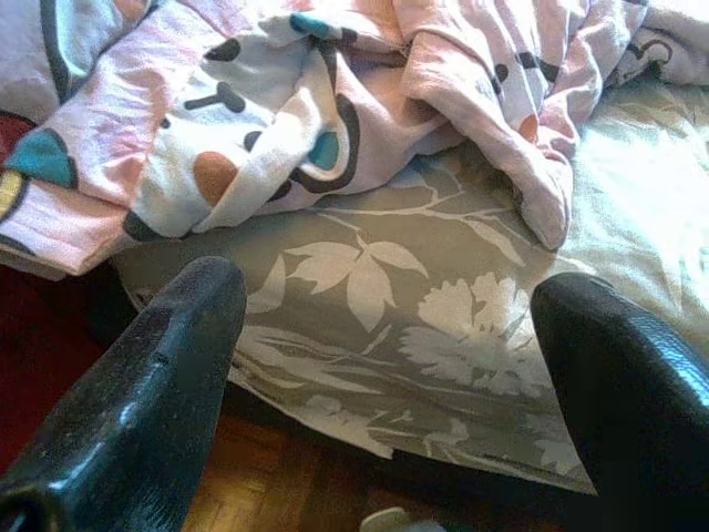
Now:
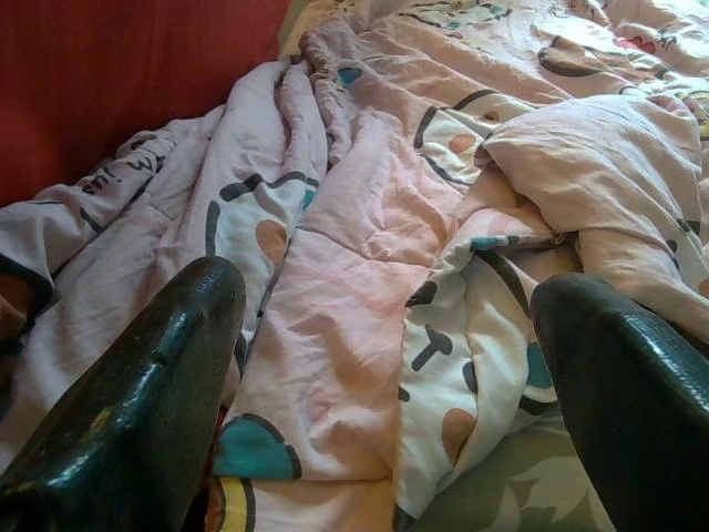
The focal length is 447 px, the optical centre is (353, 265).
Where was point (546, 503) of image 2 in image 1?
[310, 277]
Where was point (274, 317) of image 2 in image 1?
[106, 61]
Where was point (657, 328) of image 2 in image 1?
on the gripper
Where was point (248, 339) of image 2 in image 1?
[76, 74]
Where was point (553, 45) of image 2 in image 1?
out of view
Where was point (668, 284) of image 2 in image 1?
[464, 93]
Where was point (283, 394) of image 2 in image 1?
[82, 117]
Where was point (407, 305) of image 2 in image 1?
[205, 56]
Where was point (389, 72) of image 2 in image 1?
out of view
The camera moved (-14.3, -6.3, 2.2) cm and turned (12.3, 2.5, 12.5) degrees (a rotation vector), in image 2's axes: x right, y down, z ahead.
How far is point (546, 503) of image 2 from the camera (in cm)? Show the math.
Same point in image 1: (310, 277)
Lens distortion: small
With the camera's turn undone = (310, 277) rotated by (-12.3, -2.5, -12.5) degrees = (303, 386)
Parallax in x = 303 - 546 = -243 px
Pixels from centre = 303 - 353 = -50 px
Depth = (focal length · move right - pixels from centre · move ahead) / parallax = (447 · (-14.3) - (-50) · 2.2) / (-243) = (-6392.1 - (-110)) / (-243) = -6282.1 / (-243) = 25.9 cm
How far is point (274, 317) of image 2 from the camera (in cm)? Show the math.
Same point in image 1: (106, 61)
Lens distortion: small
With the camera's turn undone = (106, 61) rotated by (-12.3, -2.5, -12.5) degrees = (68, 220)
Parallax in x = 68 - 274 = -206 px
Pixels from centre = 68 - 353 = -285 px
Depth = (focal length · move right - pixels from centre · move ahead) / parallax = (447 · (-14.3) - (-285) · 2.2) / (-206) = (-6392.1 - (-627)) / (-206) = -5765.1 / (-206) = 28.0 cm
